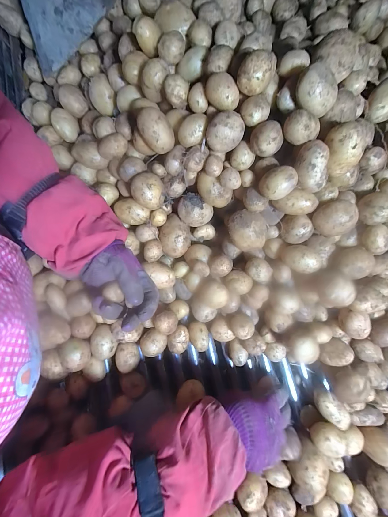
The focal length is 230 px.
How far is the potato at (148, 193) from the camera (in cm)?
35.4
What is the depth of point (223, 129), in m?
0.280
